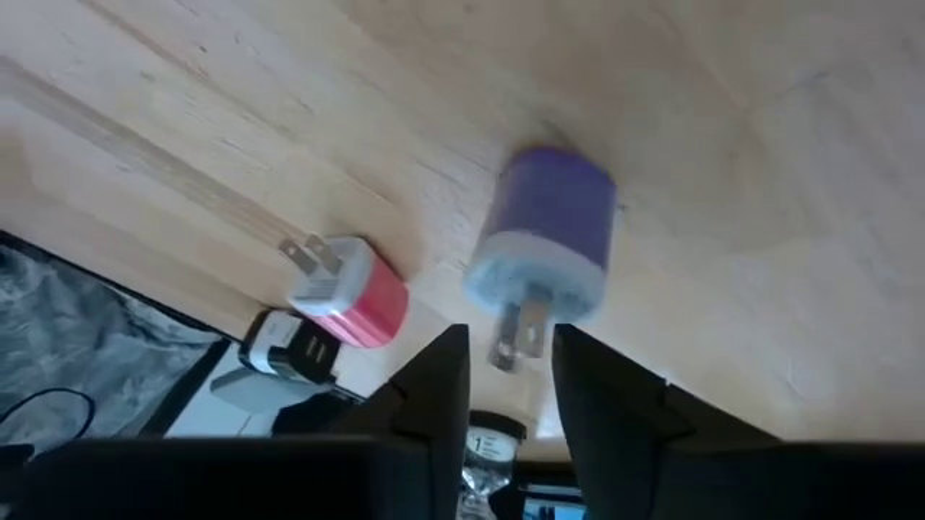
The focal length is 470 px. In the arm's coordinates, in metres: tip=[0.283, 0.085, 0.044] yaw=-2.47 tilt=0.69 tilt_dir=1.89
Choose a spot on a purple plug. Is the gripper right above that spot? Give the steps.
Purple plug: at (542, 239)
Going straight down, the gripper lands at: (516, 320)
Gap right in the picture ≈ 0.001 m
Gap up in the picture ≈ 0.013 m
Picture right, in the arm's axes = (cos(yaw), sin(yaw)) = (cos(-2.47), sin(-2.47)) = (-0.783, -0.622)
Picture up, in the arm's axes = (-sin(yaw), cos(yaw)) = (0.622, -0.783)
Move = gap right · picture right + gap up · picture up = 0.001 · (-0.783, -0.622) + 0.013 · (0.622, -0.783) = (0.007, -0.011) m
Target = tip + move = (0.283, 0.085) + (0.007, -0.011) = (0.290, 0.074) m
Length of the move = √(0.007² + (-0.011)²) = 0.013 m
Lined up (within 0.02 m)? 0.013 < 0.02, so yes
